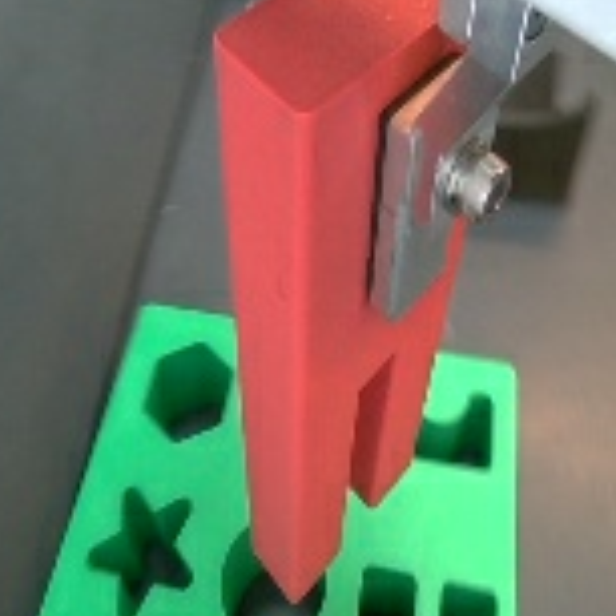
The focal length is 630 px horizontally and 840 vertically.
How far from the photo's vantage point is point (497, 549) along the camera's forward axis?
31.2 centimetres

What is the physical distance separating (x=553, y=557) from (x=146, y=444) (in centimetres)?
23.9

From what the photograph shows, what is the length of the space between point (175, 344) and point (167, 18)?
299 millimetres

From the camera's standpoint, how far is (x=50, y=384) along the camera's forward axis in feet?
1.30

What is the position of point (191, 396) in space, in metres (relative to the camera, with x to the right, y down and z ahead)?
(-0.076, 0.043, 0.408)

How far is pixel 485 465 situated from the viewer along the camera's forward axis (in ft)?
1.16

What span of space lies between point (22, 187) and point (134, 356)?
125 mm

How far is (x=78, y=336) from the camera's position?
0.42 meters

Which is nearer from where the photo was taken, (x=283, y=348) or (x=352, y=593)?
(x=283, y=348)

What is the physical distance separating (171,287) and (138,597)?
0.593 ft

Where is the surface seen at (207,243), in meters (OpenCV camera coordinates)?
(-0.078, -0.037, 0.495)

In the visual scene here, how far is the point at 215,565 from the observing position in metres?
0.32

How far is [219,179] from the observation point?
0.53m

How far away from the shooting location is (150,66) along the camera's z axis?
0.55 meters

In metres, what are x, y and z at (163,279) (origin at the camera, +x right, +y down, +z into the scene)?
(-0.109, -0.015, 0.478)

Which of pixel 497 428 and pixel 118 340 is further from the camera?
pixel 118 340

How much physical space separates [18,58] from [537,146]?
0.38 m

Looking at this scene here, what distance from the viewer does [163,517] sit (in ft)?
1.10

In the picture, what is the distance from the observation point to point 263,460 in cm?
18.1

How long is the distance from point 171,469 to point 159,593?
53 mm

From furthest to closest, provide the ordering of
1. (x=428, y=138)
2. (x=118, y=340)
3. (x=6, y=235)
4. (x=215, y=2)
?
(x=215, y=2) → (x=118, y=340) → (x=6, y=235) → (x=428, y=138)

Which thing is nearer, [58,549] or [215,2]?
[58,549]

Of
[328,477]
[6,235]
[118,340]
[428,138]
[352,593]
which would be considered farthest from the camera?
[118,340]
